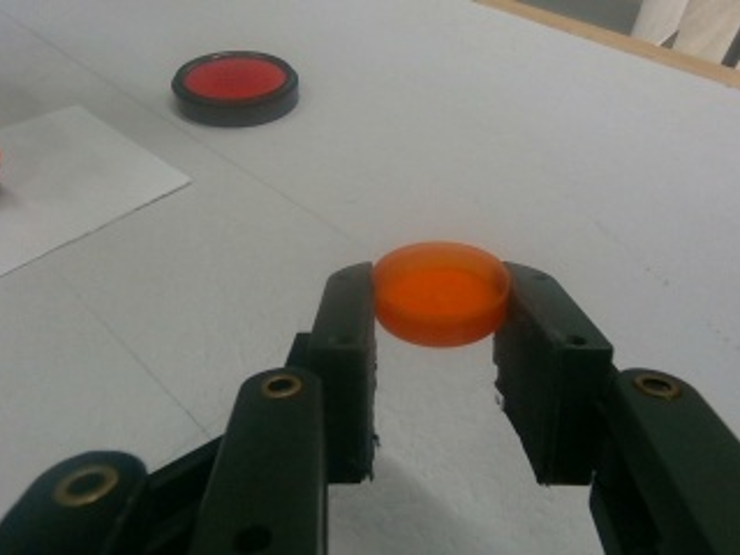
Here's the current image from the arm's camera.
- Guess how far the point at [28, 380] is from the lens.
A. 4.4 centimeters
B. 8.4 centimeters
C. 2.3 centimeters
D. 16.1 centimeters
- D
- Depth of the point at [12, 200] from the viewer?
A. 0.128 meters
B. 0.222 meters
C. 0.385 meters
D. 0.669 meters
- B
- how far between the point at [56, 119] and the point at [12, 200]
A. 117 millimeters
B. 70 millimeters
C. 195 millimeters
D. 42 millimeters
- B
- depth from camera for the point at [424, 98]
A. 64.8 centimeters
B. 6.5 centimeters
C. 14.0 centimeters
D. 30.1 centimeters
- D
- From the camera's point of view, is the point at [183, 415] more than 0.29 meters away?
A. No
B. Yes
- A
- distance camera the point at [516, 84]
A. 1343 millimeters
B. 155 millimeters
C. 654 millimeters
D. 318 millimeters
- D
